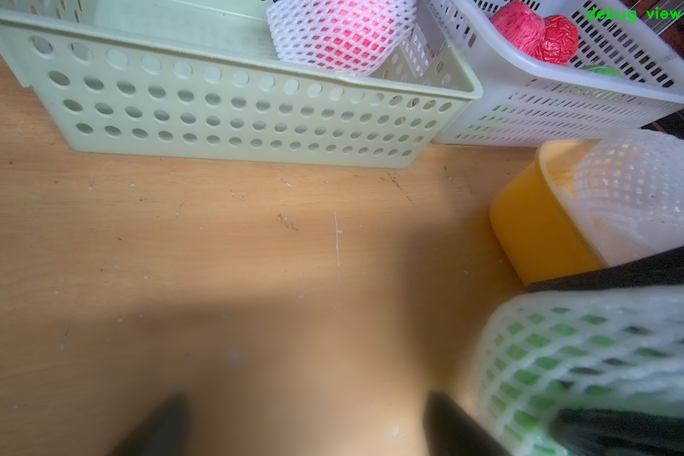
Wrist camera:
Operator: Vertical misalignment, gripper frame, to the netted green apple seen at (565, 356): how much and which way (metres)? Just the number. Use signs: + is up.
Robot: 0.006
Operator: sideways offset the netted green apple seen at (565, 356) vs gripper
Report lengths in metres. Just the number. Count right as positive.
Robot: 0.101
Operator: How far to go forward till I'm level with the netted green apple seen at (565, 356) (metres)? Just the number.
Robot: 0.016
